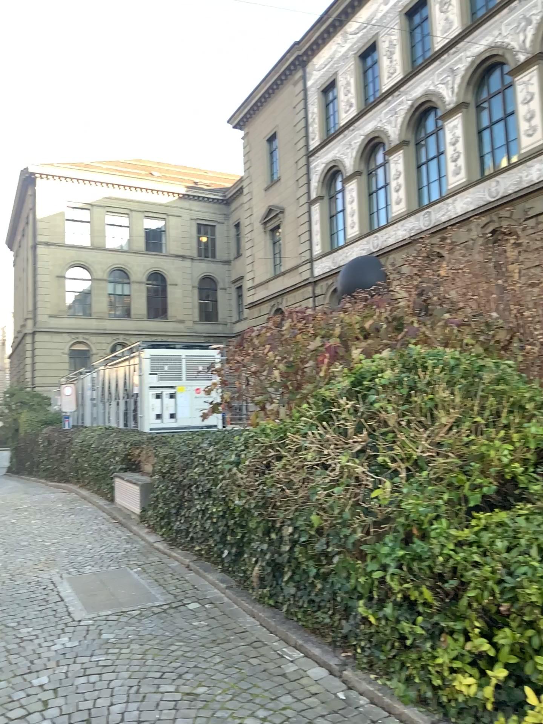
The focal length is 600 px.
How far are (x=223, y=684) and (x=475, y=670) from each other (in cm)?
149

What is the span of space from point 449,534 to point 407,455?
0.69 m

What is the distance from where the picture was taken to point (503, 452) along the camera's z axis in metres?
3.36

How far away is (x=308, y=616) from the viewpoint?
417 centimetres

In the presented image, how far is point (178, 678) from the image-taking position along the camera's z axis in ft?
12.0

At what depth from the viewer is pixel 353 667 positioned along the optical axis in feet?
11.8

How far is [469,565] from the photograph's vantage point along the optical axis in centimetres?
302

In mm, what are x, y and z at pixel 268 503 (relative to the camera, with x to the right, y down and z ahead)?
(-14, 1234, 4969)

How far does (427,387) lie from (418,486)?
29.2 inches

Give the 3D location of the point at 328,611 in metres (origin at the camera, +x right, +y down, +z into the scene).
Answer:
(0.38, 1.70, 3.97)

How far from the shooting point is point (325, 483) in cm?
422

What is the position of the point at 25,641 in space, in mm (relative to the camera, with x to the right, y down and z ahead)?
(-1742, 2047, 4277)

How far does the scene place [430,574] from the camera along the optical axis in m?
3.19

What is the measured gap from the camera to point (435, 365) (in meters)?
4.12

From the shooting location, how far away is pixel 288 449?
473 centimetres
